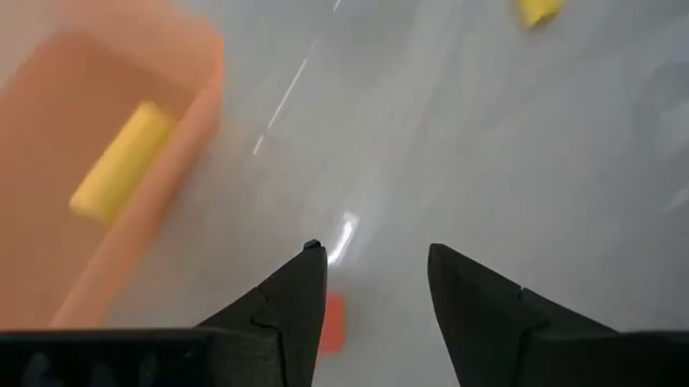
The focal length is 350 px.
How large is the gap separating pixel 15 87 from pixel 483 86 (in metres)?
0.32

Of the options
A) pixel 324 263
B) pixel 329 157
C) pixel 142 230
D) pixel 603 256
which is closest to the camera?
pixel 324 263

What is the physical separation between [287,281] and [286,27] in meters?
0.23

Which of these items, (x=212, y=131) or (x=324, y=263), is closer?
(x=324, y=263)

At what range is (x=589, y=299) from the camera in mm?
279

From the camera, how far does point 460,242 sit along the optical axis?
260 mm

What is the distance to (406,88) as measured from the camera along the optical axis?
0.886 ft

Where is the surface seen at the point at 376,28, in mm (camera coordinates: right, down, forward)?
(22, -132, 272)

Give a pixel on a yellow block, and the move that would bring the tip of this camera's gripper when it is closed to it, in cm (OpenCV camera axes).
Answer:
(120,159), offset (-13.2, -3.9, 7.6)

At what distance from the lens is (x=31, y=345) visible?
3.5cm

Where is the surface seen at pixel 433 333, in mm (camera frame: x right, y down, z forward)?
(60, 96, 244)

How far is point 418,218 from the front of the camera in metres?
0.26

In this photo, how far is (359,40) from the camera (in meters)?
0.27

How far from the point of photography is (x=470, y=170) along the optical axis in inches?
10.71

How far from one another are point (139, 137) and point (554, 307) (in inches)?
8.12

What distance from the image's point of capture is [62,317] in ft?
0.64

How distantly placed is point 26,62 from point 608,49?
0.46 m

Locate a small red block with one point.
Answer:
(331,321)

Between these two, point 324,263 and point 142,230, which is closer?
point 324,263
